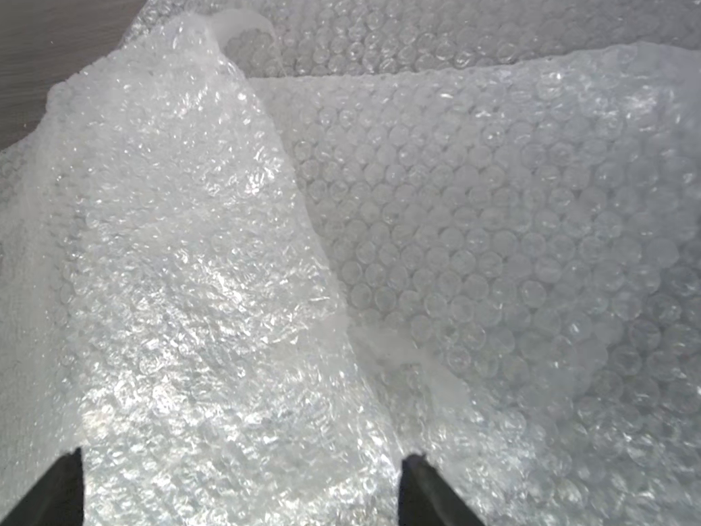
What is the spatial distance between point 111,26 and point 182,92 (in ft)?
0.405

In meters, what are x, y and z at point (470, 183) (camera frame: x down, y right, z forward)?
(-0.034, 0.050, 0.215)

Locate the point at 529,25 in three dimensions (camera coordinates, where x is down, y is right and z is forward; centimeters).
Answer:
(-10.5, 8.0, 22.7)

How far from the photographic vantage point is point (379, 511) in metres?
0.200

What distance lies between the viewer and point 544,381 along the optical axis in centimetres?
20.3

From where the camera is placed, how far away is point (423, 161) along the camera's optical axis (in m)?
0.220

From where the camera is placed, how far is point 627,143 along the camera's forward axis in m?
0.210

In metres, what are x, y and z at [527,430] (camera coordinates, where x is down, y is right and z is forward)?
(0.058, 0.064, 0.201)

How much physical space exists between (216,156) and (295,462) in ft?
0.423

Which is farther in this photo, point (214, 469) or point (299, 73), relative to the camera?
point (299, 73)

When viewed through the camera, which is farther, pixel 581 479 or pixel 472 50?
pixel 472 50

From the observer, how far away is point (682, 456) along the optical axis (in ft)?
0.634

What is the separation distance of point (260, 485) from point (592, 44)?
229 mm

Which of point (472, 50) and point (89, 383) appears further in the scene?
point (472, 50)

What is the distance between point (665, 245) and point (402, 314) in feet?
0.323

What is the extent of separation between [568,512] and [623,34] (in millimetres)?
182

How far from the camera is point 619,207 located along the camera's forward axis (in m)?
0.206

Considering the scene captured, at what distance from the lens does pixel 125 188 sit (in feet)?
0.674

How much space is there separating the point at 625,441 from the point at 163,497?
18.6cm

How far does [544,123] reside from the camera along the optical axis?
0.704 feet

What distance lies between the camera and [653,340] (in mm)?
199
